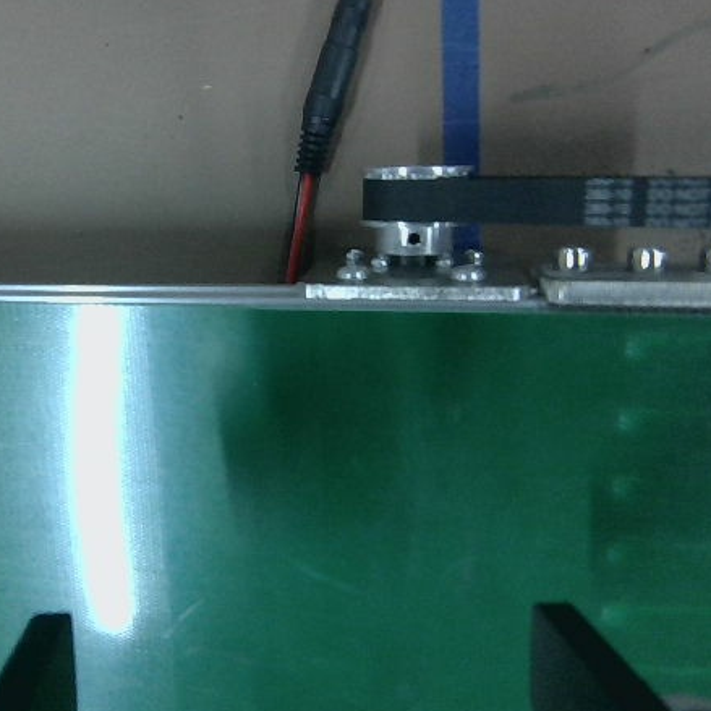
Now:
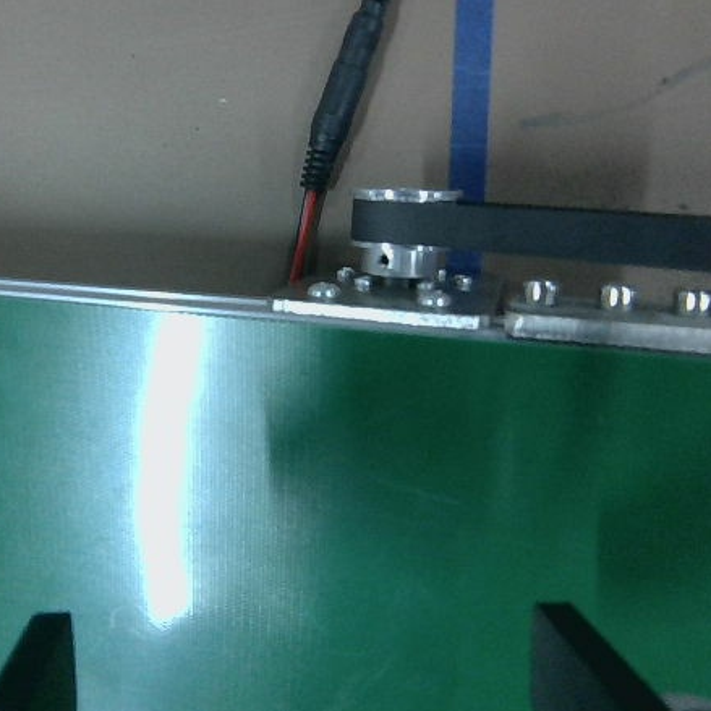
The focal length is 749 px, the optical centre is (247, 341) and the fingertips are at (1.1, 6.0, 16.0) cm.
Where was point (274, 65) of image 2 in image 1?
[259, 48]
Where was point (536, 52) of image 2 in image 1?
[523, 26]
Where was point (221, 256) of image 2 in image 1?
[216, 247]
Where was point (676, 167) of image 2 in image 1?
[662, 133]
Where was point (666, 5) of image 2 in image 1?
out of view
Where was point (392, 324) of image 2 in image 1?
[434, 301]
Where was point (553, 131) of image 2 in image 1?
[542, 104]
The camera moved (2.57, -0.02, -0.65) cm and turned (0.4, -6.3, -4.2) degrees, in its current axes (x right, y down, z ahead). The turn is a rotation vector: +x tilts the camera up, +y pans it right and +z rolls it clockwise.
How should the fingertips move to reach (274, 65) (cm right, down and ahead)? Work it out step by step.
Same point in image 1: (259, 48)
Lens distortion: small
With the camera's turn undone = (259, 48) rotated by (-0.4, 6.3, 4.2) degrees = (363, 56)
Shift in x = 363 − 274 = 89 px
Pixels from centre = 363 − 247 = 116 px
Depth = (focal length × move right − pixels from centre × move ahead) ÷ shift = (749 × 2.57 − 116 × (-0.65)) ÷ 89 = (1924.93 − (-75.4)) ÷ 89 = 2000.33 ÷ 89 = 22.5 cm
Right of the camera = (x − centre x) × depth ÷ focal length = (274 − 247) × 22.5 ÷ 749 = 0.8 cm
Down from the camera = (y − centre y) × depth ÷ focal length = (65 − 341) × 22.5 ÷ 749 = -8.3 cm
Offset = (right, down, depth) − fingertips = (0.8, -8.3, 22.5) − (1.1, 6.0, 16.0) = (-0.3, -14.3, 6.5) cm
Would closing now pinch that exact spot? no
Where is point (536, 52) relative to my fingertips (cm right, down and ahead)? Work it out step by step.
Same point in image 1: (523, 26)
Lens distortion: small
With the camera's turn undone = (523, 26) rotated by (-0.4, 6.3, 4.2) degrees = (644, 42)
Shift in x = 644 − 536 = 108 px
Pixels from centre = 644 − 247 = 397 px
Depth = (focal length × move right − pixels from centre × move ahead) ÷ shift = (749 × 2.57 − 397 × (-0.65)) ÷ 108 = (1924.93 − (-258.05)) ÷ 108 = 2182.98 ÷ 108 = 20.2 cm
Right of the camera = (x − centre x) × depth ÷ focal length = (536 − 247) × 20.2 ÷ 749 = 7.8 cm
Down from the camera = (y − centre y) × depth ÷ focal length = (52 − 341) × 20.2 ÷ 749 = -7.8 cm
Offset = (right, down, depth) − fingertips = (7.8, -7.8, 20.2) − (1.1, 6.0, 16.0) = (6.7, -13.8, 4.2) cm
Would closing now pinch that exact spot? no
